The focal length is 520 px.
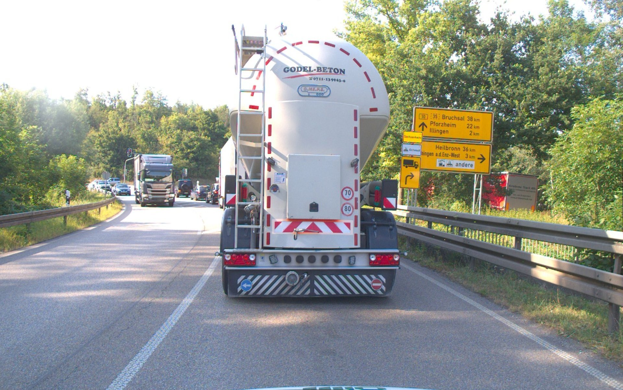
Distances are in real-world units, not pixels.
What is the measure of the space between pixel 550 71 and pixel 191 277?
2140 cm

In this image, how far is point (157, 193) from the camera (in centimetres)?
3968

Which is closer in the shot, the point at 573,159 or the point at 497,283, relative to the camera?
the point at 497,283

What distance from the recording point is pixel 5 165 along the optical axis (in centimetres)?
1793

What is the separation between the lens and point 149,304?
6932 millimetres

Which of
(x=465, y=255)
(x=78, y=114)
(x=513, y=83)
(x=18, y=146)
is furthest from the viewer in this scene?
(x=78, y=114)

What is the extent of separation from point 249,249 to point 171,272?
10.2 feet

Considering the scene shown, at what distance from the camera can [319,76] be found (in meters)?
7.43

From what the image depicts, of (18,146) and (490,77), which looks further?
(490,77)

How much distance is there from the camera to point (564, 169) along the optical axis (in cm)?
1526

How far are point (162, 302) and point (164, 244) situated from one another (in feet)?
26.1

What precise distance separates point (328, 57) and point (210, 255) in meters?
6.35

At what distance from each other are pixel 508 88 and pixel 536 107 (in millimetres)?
1664

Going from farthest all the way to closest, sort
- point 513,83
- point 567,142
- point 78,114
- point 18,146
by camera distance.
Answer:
1. point 78,114
2. point 513,83
3. point 18,146
4. point 567,142

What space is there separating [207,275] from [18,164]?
12.5m

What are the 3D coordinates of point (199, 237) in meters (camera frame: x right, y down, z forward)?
(-3.76, 1.39, 16.74)

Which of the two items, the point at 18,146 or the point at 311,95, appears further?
the point at 18,146

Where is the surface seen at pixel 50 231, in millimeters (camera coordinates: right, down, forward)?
(-8719, 1242, 17190)

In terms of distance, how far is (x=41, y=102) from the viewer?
46.6m

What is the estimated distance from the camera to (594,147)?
14.5m

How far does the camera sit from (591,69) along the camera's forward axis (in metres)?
29.3

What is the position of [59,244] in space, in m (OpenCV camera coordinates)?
(-7.18, 1.40, 14.62)

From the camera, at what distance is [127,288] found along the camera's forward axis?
808 centimetres
